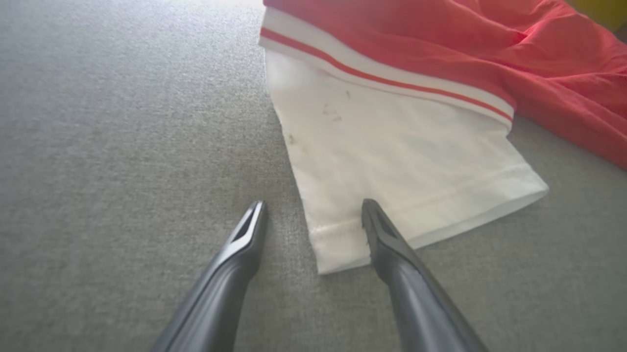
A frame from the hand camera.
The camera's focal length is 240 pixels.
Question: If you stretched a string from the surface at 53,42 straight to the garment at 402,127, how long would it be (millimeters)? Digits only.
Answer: 196

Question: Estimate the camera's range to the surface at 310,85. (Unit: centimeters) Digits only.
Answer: 13

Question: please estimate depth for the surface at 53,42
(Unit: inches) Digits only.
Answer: 5

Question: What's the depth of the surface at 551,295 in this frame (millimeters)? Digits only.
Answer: 106

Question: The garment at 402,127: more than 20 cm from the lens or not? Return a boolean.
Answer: False

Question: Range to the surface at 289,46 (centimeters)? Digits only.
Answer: 11

